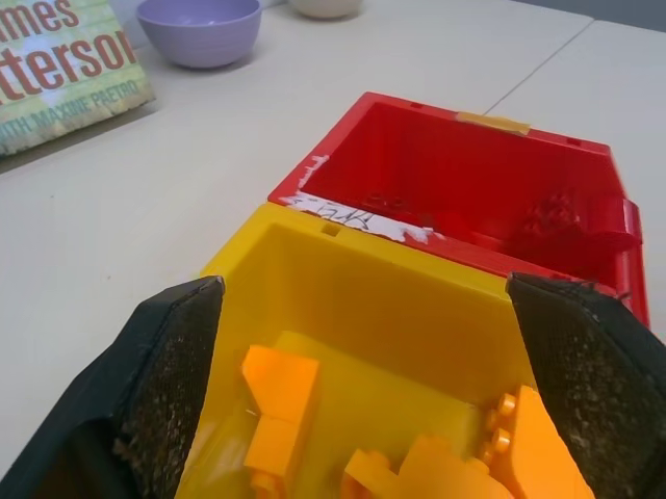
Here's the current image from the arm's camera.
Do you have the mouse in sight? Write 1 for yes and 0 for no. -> 0
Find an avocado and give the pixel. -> I can't find the avocado in this picture.
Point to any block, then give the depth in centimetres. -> (x=279, y=401), 15.4 cm
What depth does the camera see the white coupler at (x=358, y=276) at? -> The camera can't see the white coupler from here.
